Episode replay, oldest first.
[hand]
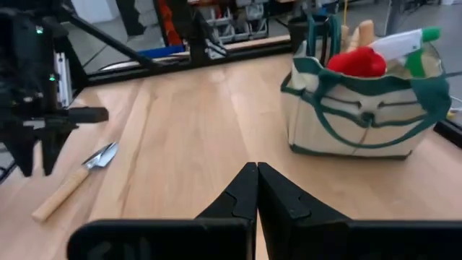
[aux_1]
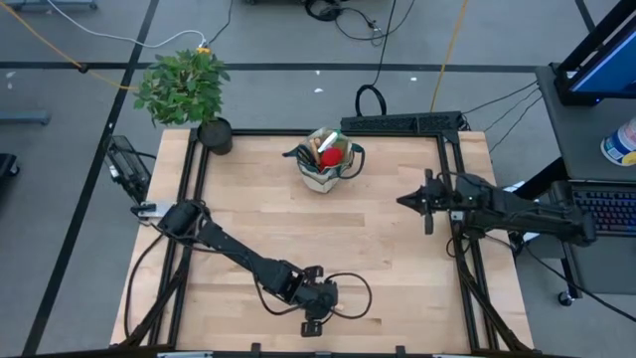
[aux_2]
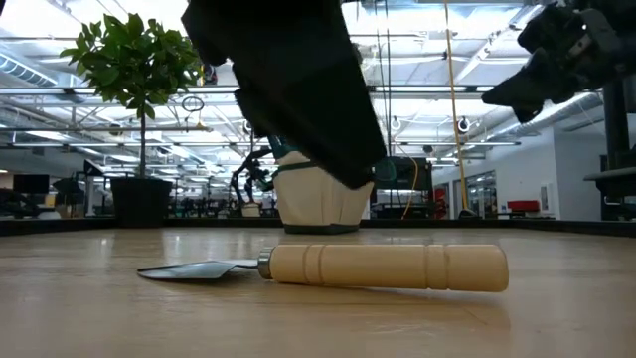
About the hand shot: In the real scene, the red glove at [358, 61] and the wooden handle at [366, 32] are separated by 2.6 inches, point to point.
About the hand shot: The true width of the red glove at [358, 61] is 1.3 inches.
